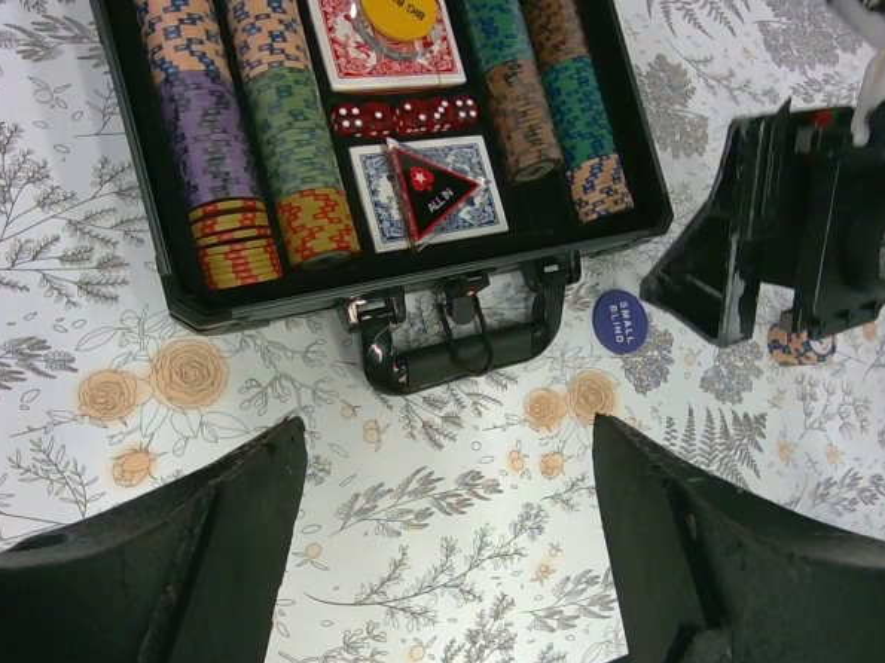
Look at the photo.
1. In this image, is the blue deck at x=378, y=207 less than 9 centimetres from the tips of the fingers? Reply YES or NO.
NO
2. lateral offset of the red deck at x=350, y=51 from the gripper fingers? Measure in centimetres. Roughly is fine. Spell it out.
left six centimetres
3. How far does the hand need to go straight ahead to be even with the red deck at x=350, y=51? Measure in centimetres. Roughly is fine. Spell it out.
twenty-eight centimetres
